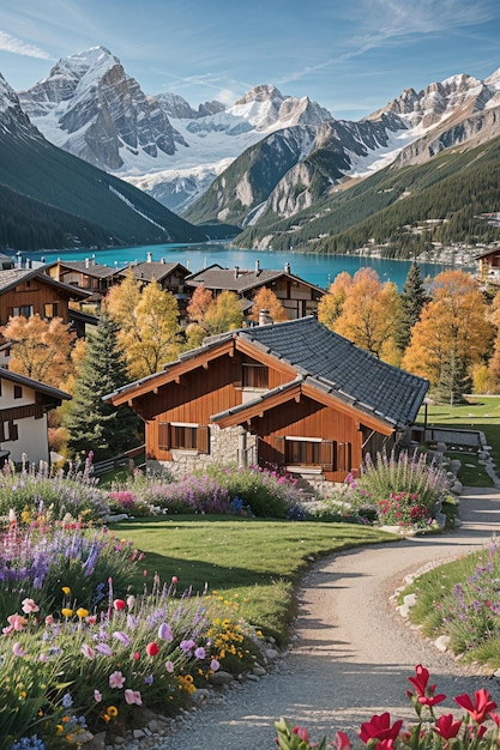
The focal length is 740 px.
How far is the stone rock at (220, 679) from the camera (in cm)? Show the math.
Endpoints: (209, 679), (233, 677)
Physical size ≈ 24.8 cm
Size in pixels = √((233 - 209)² + (679 - 677)²) = 24 px
Distance = focal length · physical size / size in pixels = 740 · 24.8 / 24 = 764.7 cm
